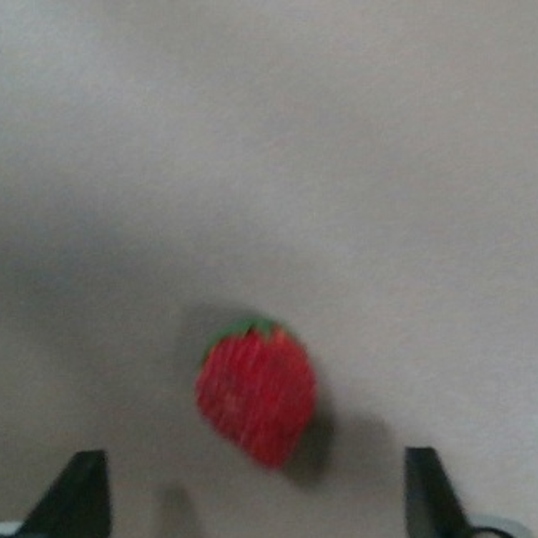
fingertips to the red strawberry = 25 millimetres
